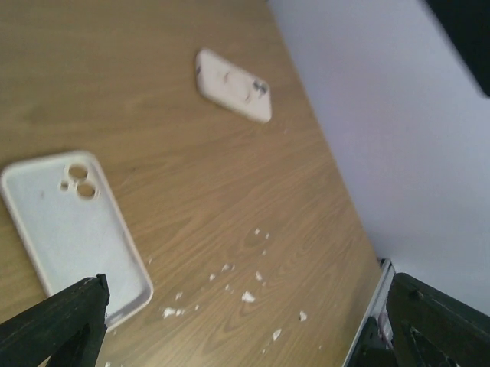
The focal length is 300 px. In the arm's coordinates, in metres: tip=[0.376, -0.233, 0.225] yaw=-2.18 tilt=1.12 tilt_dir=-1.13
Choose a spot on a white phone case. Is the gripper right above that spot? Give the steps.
White phone case: at (223, 83)
Spot straight below the gripper: (51, 317)
Gap right in the picture ~ 0.146 m
Gap up in the picture ~ 0.324 m
Picture right, in the arm's axes = (cos(yaw), sin(yaw)) = (cos(-2.18), sin(-2.18)) = (-0.572, -0.820)
Picture up, in the arm's axes = (-sin(yaw), cos(yaw)) = (0.820, -0.572)
Move = gap right * picture right + gap up * picture up = 0.146 * (-0.572, -0.820) + 0.324 * (0.820, -0.572) = (0.182, -0.305) m
New position = tip + move = (0.376, -0.233) + (0.182, -0.305) = (0.558, -0.538) m
Length of the move = sqrt(0.182**2 + (-0.305)**2) = 0.355 m
Lined up (within 0.02 m)? 0.355 >= 0.02, so no
